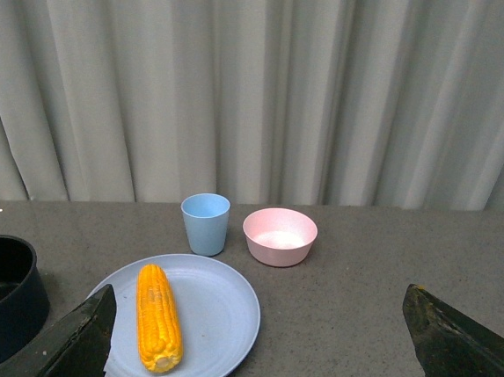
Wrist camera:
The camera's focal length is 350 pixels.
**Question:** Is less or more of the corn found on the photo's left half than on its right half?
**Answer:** More

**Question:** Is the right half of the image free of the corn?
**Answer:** Yes

